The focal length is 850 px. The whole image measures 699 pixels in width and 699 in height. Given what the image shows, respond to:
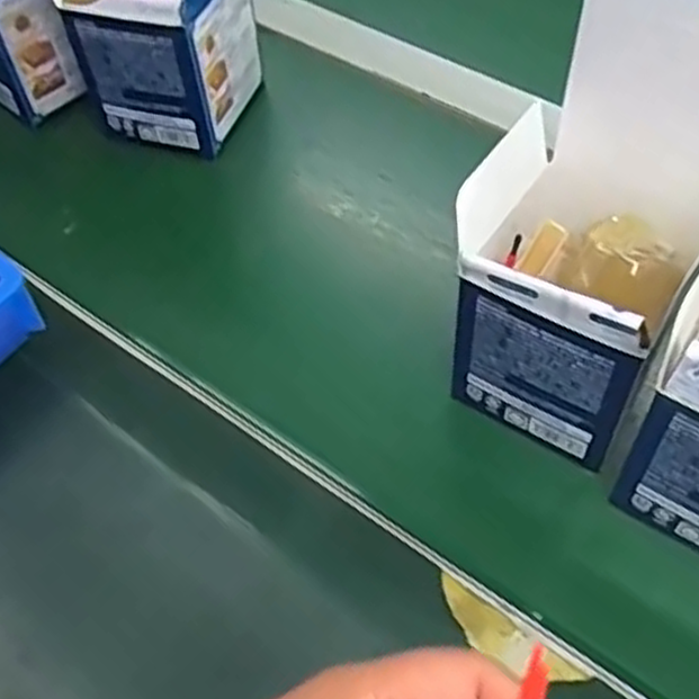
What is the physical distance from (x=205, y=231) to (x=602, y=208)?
0.989ft

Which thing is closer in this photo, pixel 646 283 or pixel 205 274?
pixel 646 283

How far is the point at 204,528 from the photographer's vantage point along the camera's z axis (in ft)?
1.28

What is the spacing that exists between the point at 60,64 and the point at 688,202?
1.350 feet

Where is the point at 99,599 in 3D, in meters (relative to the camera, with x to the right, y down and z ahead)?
(-0.111, 0.111, 0.374)

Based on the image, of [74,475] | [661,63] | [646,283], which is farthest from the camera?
[74,475]

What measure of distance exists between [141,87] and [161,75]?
0.02 metres

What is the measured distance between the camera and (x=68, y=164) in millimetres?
584

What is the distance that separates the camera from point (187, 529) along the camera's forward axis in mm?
390

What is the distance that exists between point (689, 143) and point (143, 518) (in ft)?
0.93

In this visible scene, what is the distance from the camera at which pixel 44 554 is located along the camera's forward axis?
1.254 feet

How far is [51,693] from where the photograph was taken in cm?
35.4

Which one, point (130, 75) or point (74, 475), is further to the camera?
point (130, 75)

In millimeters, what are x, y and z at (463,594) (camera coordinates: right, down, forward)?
(48, 105, 361)

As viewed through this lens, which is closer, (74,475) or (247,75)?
(74,475)

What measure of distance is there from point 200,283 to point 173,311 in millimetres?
27

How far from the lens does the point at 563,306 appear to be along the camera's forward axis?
1.087 ft

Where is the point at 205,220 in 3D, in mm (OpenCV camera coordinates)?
(-99, -89, 587)

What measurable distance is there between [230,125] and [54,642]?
1.105ft

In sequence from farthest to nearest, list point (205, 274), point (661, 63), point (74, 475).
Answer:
1. point (205, 274)
2. point (74, 475)
3. point (661, 63)

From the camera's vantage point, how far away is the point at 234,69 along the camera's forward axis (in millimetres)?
544

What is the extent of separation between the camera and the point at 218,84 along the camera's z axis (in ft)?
1.75

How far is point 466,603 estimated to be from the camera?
36.0cm
